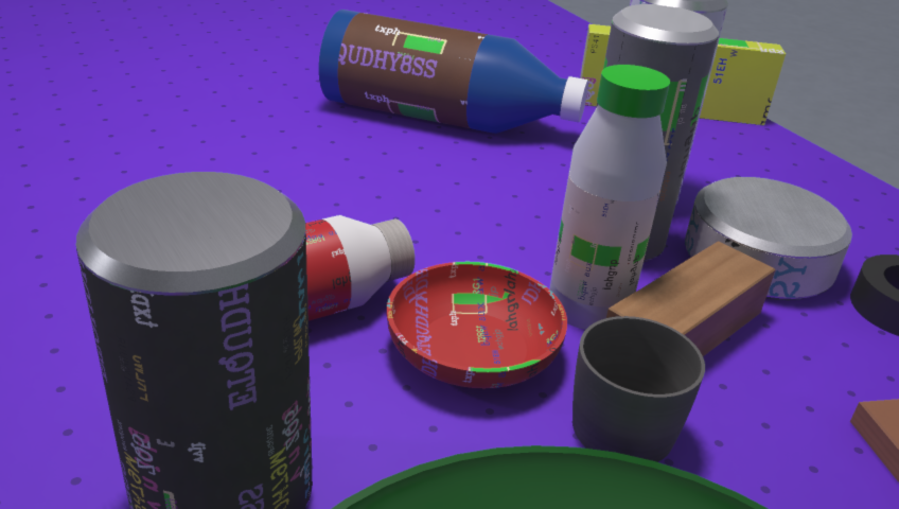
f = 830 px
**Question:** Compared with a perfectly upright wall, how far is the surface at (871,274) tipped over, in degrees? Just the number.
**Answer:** 90

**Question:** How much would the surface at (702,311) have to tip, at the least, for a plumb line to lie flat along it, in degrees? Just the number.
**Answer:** 89

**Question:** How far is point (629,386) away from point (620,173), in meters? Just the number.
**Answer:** 0.096

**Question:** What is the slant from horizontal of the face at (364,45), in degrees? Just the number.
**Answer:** 50

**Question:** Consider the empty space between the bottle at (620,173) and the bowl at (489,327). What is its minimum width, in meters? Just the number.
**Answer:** 0.011

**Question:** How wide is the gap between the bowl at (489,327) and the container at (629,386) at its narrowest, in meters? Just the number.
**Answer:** 0.014

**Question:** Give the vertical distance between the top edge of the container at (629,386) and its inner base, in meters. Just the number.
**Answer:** 0.039

